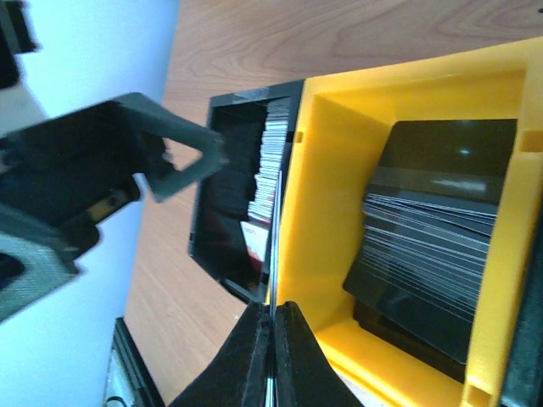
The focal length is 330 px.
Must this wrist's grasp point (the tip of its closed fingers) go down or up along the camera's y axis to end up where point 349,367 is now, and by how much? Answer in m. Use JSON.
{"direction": "down", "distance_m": 0.064}

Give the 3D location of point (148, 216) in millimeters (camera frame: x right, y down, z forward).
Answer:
(-226, 27, 614)

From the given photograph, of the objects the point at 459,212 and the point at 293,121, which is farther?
the point at 293,121

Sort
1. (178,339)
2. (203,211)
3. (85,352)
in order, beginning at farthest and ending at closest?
1. (85,352)
2. (178,339)
3. (203,211)

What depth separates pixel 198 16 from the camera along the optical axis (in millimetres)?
518

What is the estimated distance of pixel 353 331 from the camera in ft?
0.732

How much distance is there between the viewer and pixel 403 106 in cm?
18.3

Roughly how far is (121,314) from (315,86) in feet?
2.455

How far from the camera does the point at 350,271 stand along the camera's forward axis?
0.738 ft

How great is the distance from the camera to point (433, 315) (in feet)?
0.596

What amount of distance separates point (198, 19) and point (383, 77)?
0.462 metres

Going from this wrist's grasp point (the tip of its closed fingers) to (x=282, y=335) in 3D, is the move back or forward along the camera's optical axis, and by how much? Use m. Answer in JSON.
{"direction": "back", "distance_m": 0.026}

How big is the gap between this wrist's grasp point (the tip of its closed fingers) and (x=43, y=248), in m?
0.070

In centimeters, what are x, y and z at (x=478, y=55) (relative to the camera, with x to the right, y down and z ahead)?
(7.6, -5.4, 12.1)

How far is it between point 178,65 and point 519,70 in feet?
1.789

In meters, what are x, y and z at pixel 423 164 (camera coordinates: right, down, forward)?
(0.089, -0.021, 0.192)

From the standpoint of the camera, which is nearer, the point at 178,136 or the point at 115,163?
the point at 178,136

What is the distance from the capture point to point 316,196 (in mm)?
199

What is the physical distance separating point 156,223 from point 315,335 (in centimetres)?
43.6

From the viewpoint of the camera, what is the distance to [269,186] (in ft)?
0.966

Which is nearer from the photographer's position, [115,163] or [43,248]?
[43,248]

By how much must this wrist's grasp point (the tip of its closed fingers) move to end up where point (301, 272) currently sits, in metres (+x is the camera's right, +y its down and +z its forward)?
(0.017, 0.011, 0.107)

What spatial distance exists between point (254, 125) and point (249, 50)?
0.443ft

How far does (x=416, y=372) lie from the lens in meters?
0.184

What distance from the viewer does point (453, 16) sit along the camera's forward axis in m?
0.207

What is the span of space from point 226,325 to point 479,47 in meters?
0.346

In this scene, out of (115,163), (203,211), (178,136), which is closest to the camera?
(178,136)
